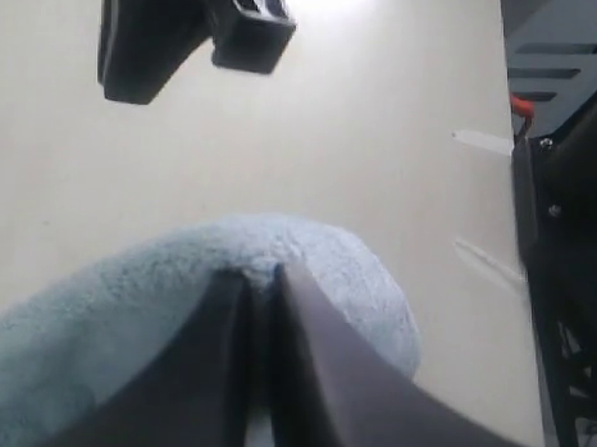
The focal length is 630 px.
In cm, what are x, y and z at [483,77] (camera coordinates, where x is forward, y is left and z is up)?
(60.3, -17.5, 13.9)

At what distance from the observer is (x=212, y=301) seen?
0.099m

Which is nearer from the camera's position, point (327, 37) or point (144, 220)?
point (144, 220)

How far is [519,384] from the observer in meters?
0.435

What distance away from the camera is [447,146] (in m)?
0.541

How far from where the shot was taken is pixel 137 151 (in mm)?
455

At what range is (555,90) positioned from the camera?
1.359 m

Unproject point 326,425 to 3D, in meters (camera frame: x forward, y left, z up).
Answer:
(0.067, -0.003, -0.021)

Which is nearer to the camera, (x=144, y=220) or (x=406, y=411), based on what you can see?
(x=406, y=411)

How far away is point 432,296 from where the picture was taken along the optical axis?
1.494 feet

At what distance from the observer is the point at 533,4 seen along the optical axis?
1.244 meters

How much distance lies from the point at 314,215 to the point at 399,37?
24.0cm

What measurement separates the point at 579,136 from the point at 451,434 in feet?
1.496

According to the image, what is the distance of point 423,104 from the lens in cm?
56.3

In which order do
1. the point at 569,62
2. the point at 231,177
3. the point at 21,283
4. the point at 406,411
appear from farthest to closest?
1. the point at 569,62
2. the point at 231,177
3. the point at 21,283
4. the point at 406,411

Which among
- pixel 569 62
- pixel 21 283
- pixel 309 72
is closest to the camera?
pixel 21 283

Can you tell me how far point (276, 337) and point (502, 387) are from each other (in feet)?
1.195

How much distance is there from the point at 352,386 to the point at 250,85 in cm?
46.8

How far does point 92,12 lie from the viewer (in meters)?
0.526

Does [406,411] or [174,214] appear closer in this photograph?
[406,411]

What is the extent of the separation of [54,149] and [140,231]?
3.64 inches

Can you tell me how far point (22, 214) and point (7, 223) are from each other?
1.1 centimetres

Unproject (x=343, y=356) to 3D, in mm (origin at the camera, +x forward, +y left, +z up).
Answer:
(84, -6, -17)
